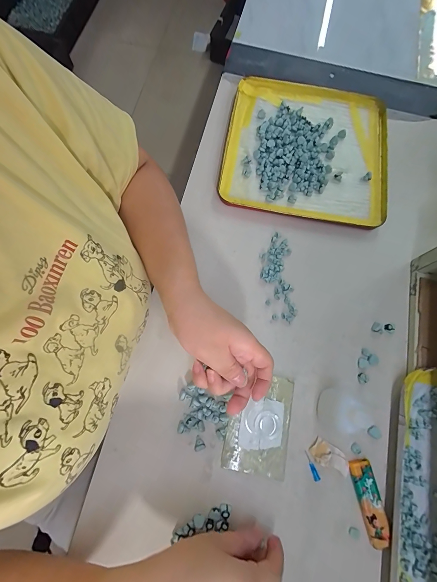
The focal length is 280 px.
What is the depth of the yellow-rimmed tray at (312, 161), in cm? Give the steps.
Endpoints: (225, 140), (387, 168)
Actual span ≈ 25.2 cm
Span in pixels = √((387 − 225)² + (168 − 140)²) = 164 px
Depth = focal length × actual span / span in pixels = 280 × 25.2 / 164 = 43.0 cm
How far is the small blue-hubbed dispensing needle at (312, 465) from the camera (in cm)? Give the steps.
Endpoints: (305, 451), (319, 481)
Actual span ≈ 3.7 cm
Span in pixels = √((319 − 305)² + (481 − 451)²) = 33 px
Depth = focal length × actual span / span in pixels = 280 × 3.7 / 33 = 31.4 cm
